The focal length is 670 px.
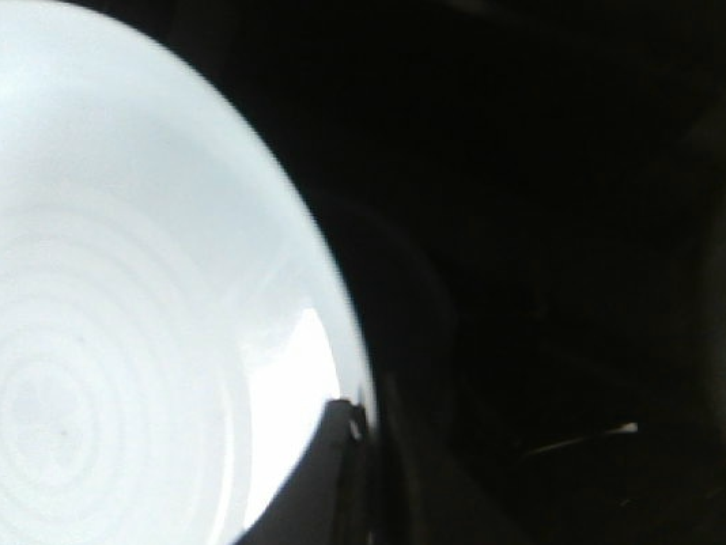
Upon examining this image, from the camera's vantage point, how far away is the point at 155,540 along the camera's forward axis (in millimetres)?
144

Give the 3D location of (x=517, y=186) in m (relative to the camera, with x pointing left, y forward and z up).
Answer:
(-0.050, 0.219, 0.028)

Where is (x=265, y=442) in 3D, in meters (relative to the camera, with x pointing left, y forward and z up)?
(0.020, 0.137, -0.035)

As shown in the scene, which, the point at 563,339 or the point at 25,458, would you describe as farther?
the point at 563,339

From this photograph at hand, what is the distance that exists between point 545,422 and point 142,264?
13.8 centimetres

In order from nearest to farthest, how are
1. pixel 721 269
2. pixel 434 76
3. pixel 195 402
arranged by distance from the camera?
1. pixel 195 402
2. pixel 721 269
3. pixel 434 76

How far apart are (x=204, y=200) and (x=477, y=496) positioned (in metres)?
0.084

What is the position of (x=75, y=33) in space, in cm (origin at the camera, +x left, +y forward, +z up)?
(5.7, 13.4, 4.8)

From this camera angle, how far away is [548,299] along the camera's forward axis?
0.712 feet

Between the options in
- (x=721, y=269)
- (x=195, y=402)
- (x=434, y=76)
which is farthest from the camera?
(x=434, y=76)

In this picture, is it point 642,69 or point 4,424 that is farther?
point 642,69

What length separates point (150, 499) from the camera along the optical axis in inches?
5.66

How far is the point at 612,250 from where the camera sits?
8.44 inches

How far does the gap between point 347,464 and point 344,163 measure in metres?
0.153

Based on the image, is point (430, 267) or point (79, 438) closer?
point (79, 438)

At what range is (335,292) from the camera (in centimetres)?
12.9

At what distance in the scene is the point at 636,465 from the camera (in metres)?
0.212

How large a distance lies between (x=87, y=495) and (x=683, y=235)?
182mm

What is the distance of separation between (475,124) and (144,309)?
0.420 ft

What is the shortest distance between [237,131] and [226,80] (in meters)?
0.037

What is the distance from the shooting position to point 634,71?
0.216 metres

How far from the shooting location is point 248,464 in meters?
0.138

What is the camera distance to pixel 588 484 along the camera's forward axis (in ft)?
0.702
